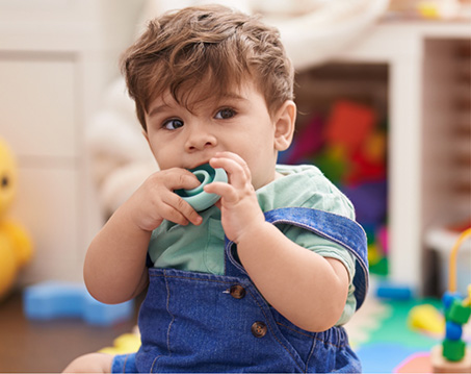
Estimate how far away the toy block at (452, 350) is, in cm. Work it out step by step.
Edge pixels: (442, 350), (465, 350)
Physical span ≈ 2.2 cm
Span in the image = 465 - 442 = 23 px
Focal length ≈ 1170 px
Distance = focal length · physical span / span in the image = 1170 · 2.2 / 23 = 111.9 cm
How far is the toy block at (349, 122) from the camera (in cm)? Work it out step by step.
Edge pixels: (363, 104), (348, 150)
Physical span ≈ 8.7 cm
Span in the image = √((363 - 348)² + (150 - 104)²) = 48 px
Distance = focal length · physical span / span in the image = 1170 · 8.7 / 48 = 212.1 cm
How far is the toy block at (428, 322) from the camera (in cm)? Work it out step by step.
Edge pixels: (407, 322), (445, 322)
Physical span ≈ 4.7 cm
Span in the image = 445 - 407 = 38 px
Distance = focal length · physical span / span in the image = 1170 · 4.7 / 38 = 144.7 cm
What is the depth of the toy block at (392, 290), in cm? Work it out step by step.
Edge pixels: (375, 289), (413, 294)
Physical span ≈ 5.4 cm
Span in the image = √((413 - 375)² + (294 - 289)²) = 38 px
Distance = focal length · physical span / span in the image = 1170 · 5.4 / 38 = 166.3 cm
